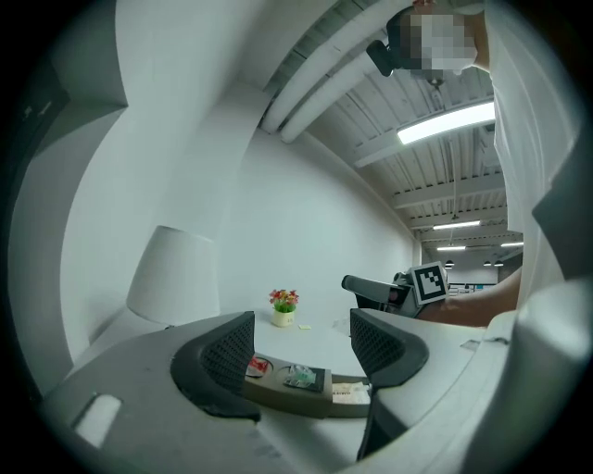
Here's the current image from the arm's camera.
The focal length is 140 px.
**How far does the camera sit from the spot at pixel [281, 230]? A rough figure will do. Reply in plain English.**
From the look of it, the spot at pixel [281, 230] is 1.3 m from the camera.

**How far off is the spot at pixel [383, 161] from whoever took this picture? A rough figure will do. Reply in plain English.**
The distance from the camera to the spot at pixel [383, 161] is 2.0 m.

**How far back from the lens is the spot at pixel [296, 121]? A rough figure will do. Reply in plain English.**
Along the camera's viewing axis, the spot at pixel [296, 121] is 1.1 m out.

